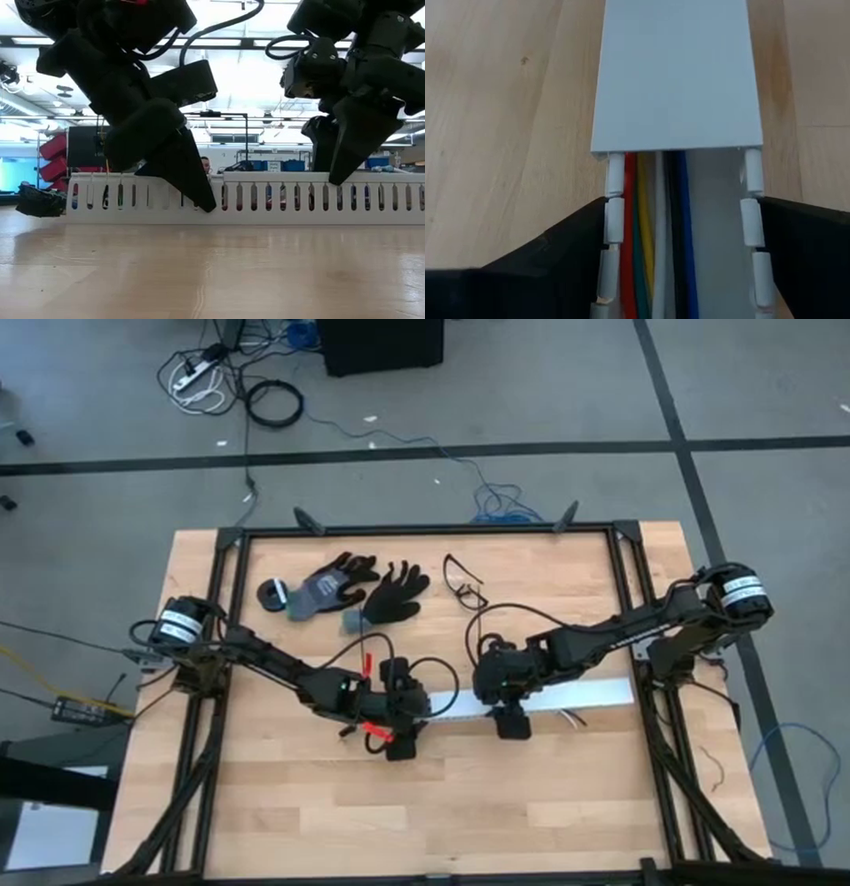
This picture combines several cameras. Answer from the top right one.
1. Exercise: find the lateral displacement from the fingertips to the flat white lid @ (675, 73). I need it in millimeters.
3 mm to the left.
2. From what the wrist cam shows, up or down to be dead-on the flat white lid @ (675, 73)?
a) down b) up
b)
